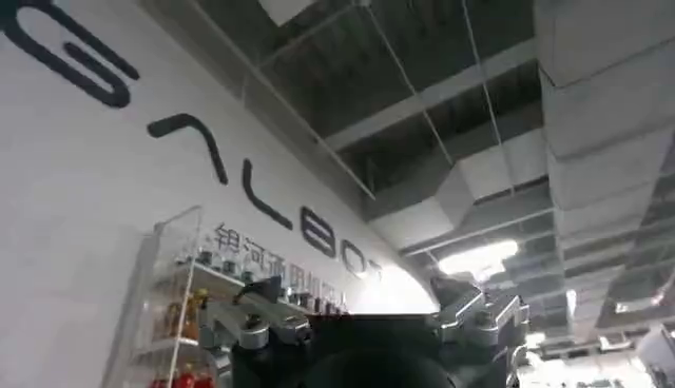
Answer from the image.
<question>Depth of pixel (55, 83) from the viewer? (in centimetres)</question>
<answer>111.5 centimetres.</answer>
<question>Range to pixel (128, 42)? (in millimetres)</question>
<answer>1463 millimetres.</answer>
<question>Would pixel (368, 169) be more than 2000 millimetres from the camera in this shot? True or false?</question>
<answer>True.</answer>
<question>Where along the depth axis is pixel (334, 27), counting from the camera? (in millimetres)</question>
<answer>2325 millimetres.</answer>
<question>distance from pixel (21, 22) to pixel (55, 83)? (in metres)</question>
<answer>0.221 metres.</answer>
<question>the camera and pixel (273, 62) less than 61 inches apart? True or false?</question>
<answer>False.</answer>
